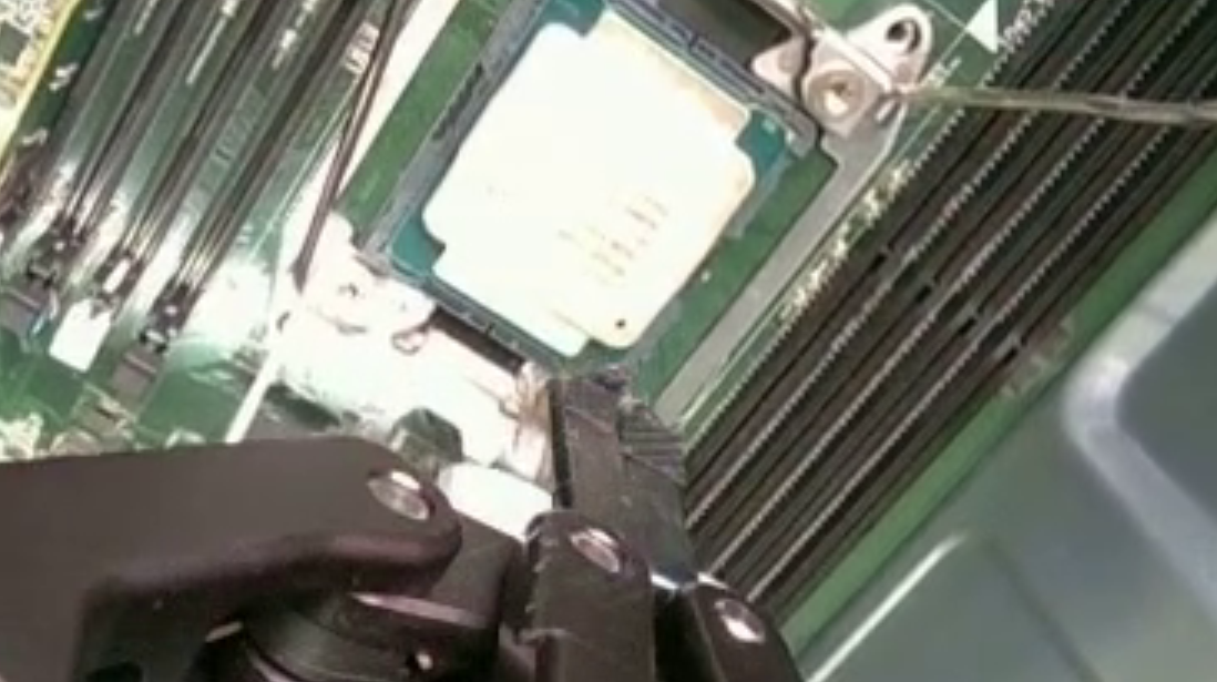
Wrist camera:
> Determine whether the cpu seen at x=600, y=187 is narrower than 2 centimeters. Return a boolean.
False
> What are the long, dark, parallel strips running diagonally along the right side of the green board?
memory (RAM) slots
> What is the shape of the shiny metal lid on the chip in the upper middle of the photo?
It is roughly square, with notched corners.
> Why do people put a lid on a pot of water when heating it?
The lid traps heat, so the water boils sooner.
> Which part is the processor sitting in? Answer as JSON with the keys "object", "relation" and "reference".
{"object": "processor", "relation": "in", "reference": "socket"}
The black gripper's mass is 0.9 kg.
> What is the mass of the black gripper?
0.9 kg
